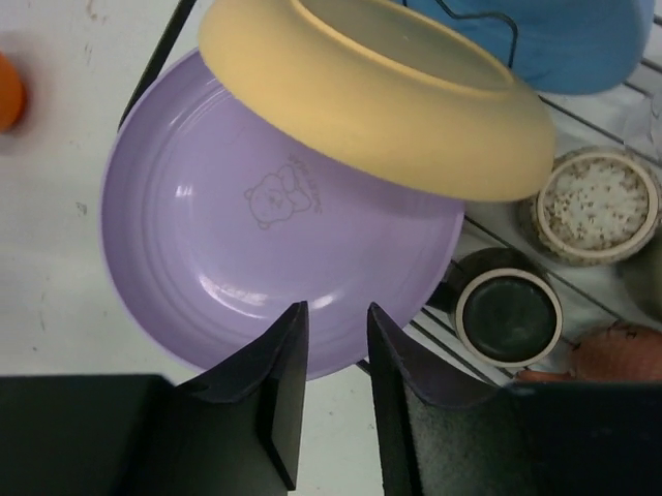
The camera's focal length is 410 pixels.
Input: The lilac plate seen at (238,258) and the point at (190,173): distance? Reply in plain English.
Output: About 6.0 cm.
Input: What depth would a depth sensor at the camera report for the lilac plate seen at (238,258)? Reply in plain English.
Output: That's 23.2 cm.
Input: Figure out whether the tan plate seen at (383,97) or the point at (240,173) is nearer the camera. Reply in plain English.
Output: The tan plate seen at (383,97) is closer to the camera.
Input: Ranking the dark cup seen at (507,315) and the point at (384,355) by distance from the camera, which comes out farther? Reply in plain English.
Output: the dark cup seen at (507,315)
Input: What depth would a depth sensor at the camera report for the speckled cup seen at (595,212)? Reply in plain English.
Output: It's 21.9 cm away.
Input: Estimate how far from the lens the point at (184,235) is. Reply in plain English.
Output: Estimated at 23.9 cm.
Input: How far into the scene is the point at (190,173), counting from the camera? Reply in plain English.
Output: Roughly 24.1 cm.
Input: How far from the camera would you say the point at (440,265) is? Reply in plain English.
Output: 18.1 cm from the camera.
